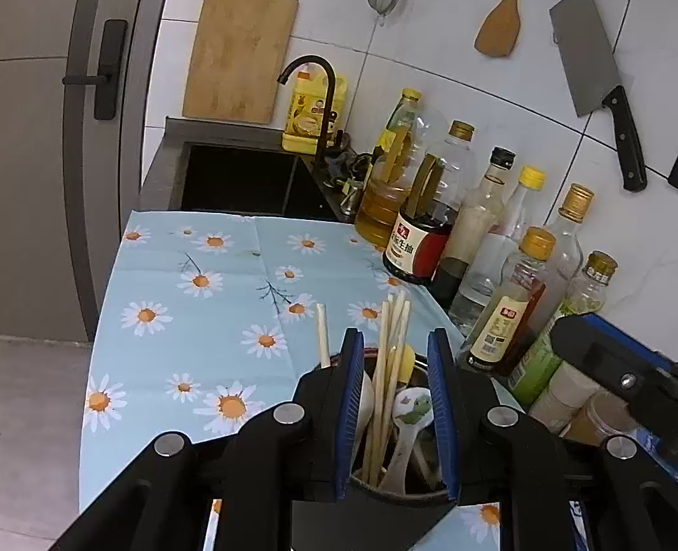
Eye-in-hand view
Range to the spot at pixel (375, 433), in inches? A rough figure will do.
9 in
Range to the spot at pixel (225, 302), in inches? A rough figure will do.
19 in
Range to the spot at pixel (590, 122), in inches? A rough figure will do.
15 in
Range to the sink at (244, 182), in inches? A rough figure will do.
41 in
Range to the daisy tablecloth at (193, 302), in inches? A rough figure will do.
18 in
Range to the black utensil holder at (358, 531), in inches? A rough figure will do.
7 in
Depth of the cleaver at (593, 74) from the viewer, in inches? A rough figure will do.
14 in
